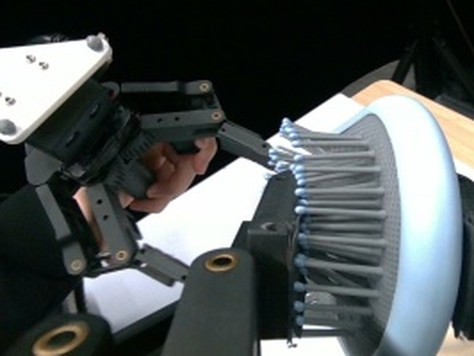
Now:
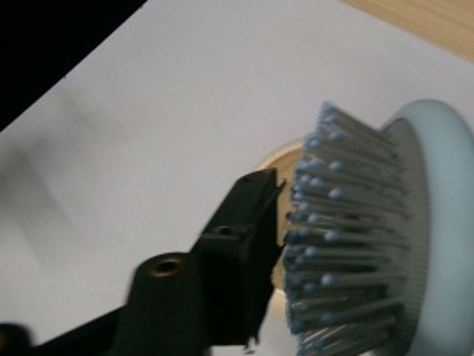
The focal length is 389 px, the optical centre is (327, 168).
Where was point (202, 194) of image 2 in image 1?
hidden
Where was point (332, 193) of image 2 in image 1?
moved
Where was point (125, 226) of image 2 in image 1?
hidden
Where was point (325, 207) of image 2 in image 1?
moved
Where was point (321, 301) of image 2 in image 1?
moved
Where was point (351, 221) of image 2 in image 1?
moved
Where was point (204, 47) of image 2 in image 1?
hidden
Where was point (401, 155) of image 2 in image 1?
moved
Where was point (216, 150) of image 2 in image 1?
hidden
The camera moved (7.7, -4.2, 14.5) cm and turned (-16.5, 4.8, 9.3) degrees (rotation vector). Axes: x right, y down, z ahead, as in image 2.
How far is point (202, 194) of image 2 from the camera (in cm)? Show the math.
In image 1: hidden, so can't triangulate
Depth ≈ 33.5 cm
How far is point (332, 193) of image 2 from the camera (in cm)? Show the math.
In image 1: it moved, so can't triangulate
Depth ≈ 8.8 cm
